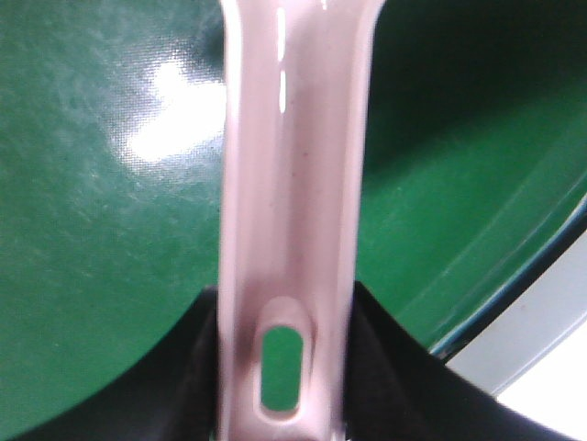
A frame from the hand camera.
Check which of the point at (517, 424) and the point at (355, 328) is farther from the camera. the point at (355, 328)
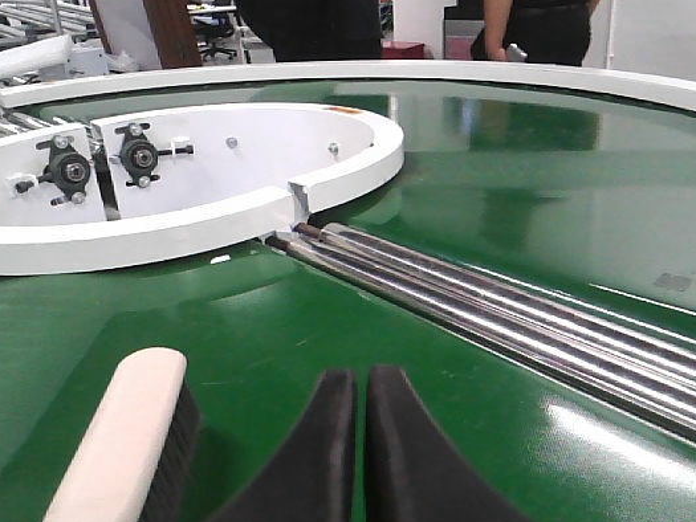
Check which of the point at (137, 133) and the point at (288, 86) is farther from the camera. the point at (288, 86)
